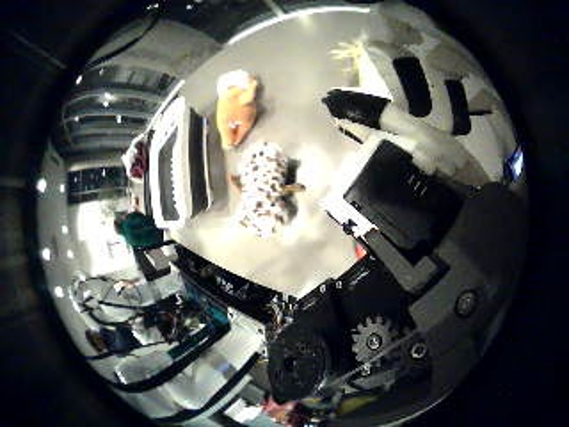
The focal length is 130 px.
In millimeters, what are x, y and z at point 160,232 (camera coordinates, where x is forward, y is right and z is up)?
(1612, -1863, -345)

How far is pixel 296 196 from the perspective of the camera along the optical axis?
0.268 metres

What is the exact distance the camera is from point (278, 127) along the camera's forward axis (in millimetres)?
265

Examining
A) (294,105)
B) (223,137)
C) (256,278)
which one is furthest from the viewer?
(256,278)

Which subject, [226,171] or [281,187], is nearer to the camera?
[281,187]

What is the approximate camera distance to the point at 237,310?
0.322m

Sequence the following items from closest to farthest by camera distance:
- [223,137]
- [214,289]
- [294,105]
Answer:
[294,105]
[223,137]
[214,289]

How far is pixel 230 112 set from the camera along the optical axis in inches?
9.03

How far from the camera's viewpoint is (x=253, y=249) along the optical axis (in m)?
0.337

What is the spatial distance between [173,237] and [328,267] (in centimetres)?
77.5

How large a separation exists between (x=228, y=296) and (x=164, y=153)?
61.4 centimetres

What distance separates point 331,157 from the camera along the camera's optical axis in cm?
22.7

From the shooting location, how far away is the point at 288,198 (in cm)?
27.5

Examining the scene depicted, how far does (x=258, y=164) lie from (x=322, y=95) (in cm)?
20.0

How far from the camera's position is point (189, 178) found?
0.285 m

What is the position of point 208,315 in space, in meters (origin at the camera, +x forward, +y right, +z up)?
(0.431, -0.310, -0.453)

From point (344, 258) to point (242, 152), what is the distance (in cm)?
33.4

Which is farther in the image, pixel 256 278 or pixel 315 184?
pixel 256 278

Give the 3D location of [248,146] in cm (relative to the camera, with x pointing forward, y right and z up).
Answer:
(30.6, -8.2, 15.5)

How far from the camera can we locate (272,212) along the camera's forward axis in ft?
0.739

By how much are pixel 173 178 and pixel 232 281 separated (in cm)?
47.5

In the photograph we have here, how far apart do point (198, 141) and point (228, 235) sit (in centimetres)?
29.3

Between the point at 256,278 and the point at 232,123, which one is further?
the point at 256,278
